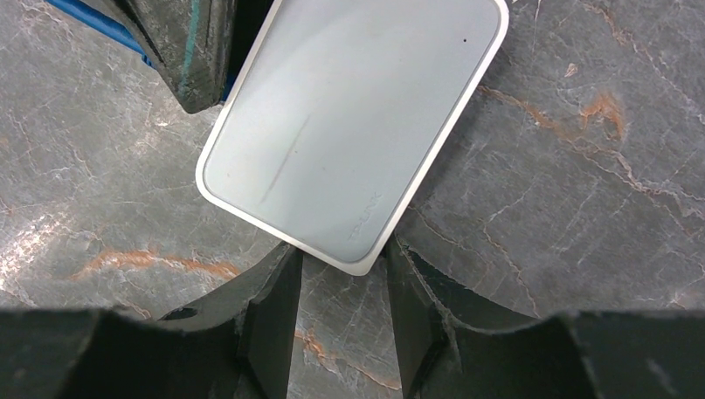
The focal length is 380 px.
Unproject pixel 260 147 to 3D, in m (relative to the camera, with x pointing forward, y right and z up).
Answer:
(0.125, -0.030, 0.017)

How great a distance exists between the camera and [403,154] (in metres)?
0.124

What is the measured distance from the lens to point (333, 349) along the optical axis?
0.162m

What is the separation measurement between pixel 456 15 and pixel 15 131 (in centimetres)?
17.9

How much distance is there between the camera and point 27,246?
16.1cm

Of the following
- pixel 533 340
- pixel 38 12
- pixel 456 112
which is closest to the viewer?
pixel 533 340

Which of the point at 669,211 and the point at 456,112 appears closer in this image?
the point at 456,112

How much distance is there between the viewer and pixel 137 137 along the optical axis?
0.152 meters

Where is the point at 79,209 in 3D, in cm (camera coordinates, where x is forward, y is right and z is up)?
(15.8, -11.6, -0.4)

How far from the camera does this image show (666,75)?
0.458ft

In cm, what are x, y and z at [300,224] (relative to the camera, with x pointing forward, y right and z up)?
(12.9, -1.8, -0.9)

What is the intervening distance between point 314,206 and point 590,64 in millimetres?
115

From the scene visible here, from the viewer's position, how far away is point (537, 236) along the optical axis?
0.150 metres

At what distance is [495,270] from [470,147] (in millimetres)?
51

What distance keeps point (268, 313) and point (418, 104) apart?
0.079m

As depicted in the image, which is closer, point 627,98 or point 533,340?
point 533,340

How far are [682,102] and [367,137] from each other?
0.120 meters

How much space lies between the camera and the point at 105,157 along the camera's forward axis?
0.154 m

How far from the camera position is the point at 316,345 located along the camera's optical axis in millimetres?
162

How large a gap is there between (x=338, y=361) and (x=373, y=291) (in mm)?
35

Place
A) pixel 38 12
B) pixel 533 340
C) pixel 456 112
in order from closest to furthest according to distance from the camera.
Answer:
pixel 533 340 < pixel 456 112 < pixel 38 12

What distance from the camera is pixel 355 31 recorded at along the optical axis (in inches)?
4.65

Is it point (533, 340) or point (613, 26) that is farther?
point (613, 26)
